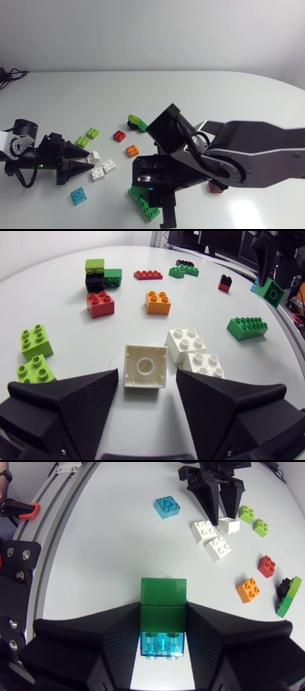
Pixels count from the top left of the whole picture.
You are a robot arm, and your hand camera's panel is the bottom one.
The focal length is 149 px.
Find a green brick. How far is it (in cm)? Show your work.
Pixel: (163, 600)
Edges: (141, 592), (186, 592)
Span in the image = 186 − 141 = 45 px
Real span ≈ 3.1 cm
Depth = focal length × real span ÷ span in the image = 149 × 3.1 ÷ 45 = 10.3 cm
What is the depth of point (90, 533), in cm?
20.6
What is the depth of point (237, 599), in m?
0.222
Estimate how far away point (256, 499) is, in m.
0.353
